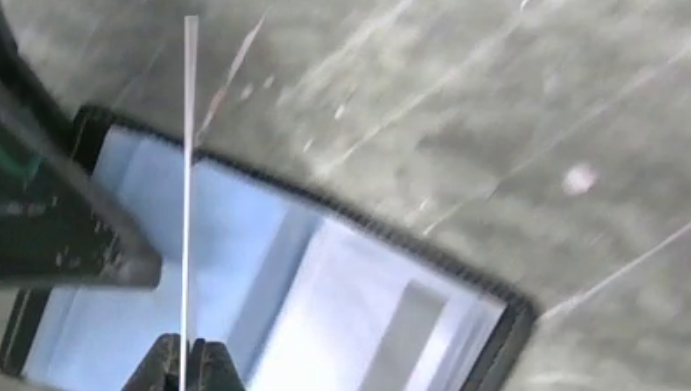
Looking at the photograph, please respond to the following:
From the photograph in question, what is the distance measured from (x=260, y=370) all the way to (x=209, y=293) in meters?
0.031

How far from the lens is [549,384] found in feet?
0.747

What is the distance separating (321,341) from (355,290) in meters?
0.020

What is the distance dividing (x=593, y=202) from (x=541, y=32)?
5.1 centimetres

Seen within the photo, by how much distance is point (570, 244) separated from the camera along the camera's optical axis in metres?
0.228

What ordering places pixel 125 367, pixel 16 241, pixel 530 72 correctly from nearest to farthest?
pixel 16 241, pixel 530 72, pixel 125 367

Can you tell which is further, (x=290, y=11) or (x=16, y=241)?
(x=290, y=11)

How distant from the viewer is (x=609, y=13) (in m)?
0.229

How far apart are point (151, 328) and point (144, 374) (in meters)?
0.143

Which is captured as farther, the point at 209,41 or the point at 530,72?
the point at 209,41

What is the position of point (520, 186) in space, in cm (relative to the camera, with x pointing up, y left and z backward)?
(0.2, -5.0, -23.4)

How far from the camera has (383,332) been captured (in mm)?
241

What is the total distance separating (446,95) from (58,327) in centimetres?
15.7

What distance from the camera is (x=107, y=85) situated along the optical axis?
292 millimetres

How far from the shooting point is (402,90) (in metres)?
0.249

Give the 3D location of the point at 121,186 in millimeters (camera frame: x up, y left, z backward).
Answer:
(3, 73, -242)

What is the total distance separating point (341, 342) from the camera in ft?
0.800

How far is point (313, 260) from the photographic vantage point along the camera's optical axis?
9.80 inches

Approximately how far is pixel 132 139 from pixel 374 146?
0.079 metres

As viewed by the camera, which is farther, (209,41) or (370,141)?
(209,41)

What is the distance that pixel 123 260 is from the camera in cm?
22.4

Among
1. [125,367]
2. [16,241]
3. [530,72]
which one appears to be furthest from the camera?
[125,367]

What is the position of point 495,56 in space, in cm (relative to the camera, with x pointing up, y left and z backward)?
(4.0, -4.3, -23.9)
